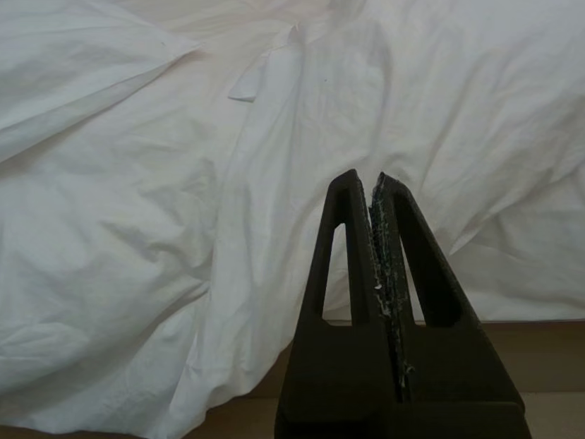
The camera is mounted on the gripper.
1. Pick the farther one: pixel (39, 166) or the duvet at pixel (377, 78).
pixel (39, 166)
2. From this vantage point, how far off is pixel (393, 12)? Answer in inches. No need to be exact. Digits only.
16
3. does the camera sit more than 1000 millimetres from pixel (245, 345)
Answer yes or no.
No.
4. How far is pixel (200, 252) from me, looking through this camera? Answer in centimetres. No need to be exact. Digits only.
47
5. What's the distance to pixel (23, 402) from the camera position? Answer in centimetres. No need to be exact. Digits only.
49
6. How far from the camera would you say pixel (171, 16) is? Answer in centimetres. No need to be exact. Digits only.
70
